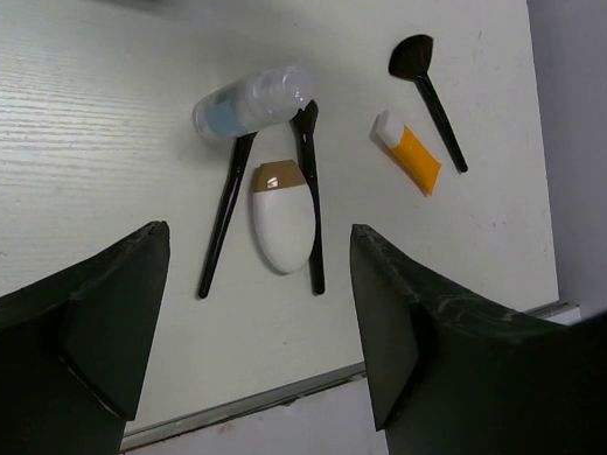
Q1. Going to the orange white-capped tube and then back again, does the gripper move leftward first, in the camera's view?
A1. no

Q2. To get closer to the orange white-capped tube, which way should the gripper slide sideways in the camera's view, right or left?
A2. right

